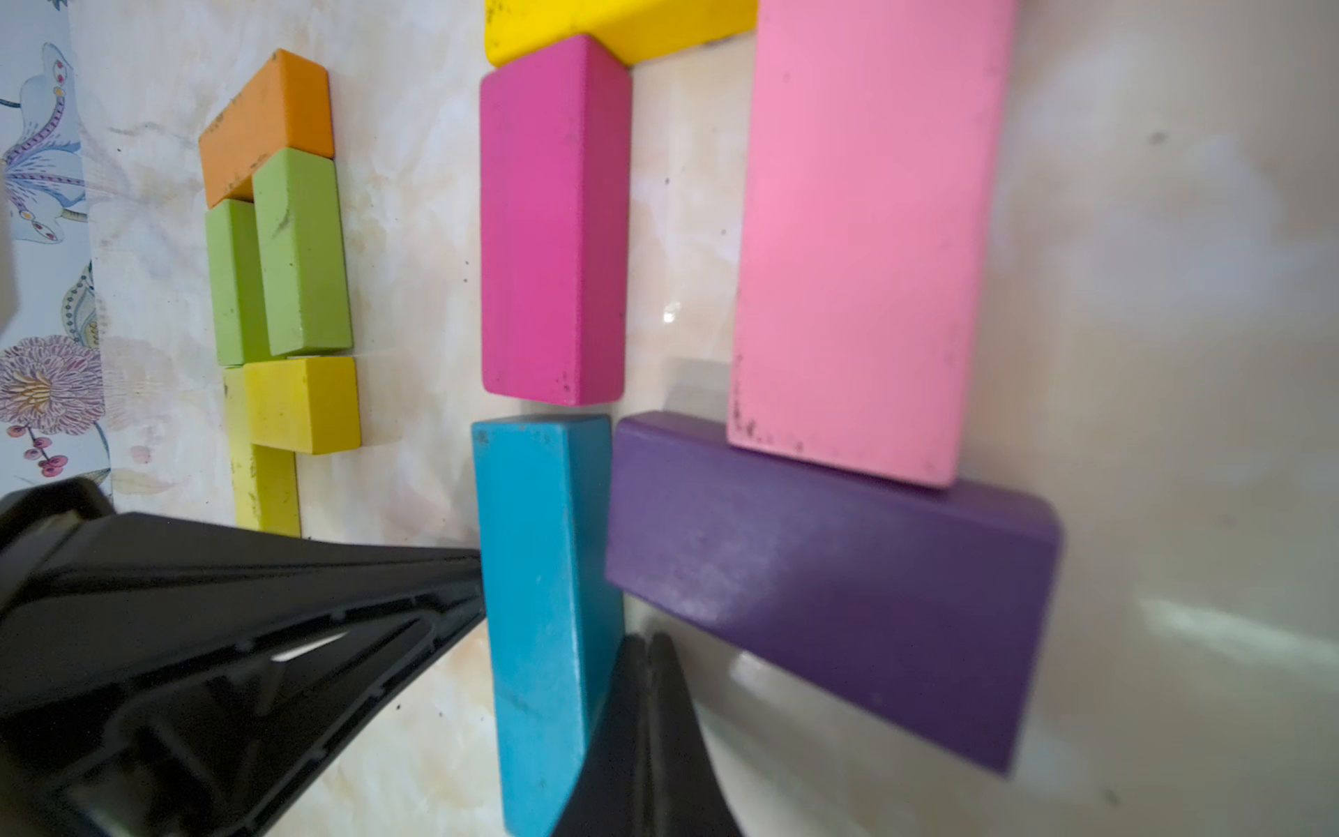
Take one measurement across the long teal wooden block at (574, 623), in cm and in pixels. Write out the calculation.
Actual size ~ 3.0 cm
Edges: (488, 629), (623, 620)
Apparent size = sqrt((623 - 488)**2 + (629 - 620)**2) = 135 px
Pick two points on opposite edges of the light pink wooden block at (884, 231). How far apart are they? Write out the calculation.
Actual size ~ 2.9 cm
Edges: (745, 214), (984, 244)
Apparent size = sqrt((984 - 745)**2 + (244 - 214)**2) = 241 px
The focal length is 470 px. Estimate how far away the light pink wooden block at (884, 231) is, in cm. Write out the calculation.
Depth = focal length * actual size / apparent size = 470 * 2.9 / 241 = 5.7 cm
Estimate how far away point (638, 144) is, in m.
0.09
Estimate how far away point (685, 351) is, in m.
0.09
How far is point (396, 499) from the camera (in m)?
0.15
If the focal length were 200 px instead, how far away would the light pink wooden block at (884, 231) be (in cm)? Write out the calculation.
Depth = focal length * actual size / apparent size = 200 * 2.9 / 241 = 2.4 cm
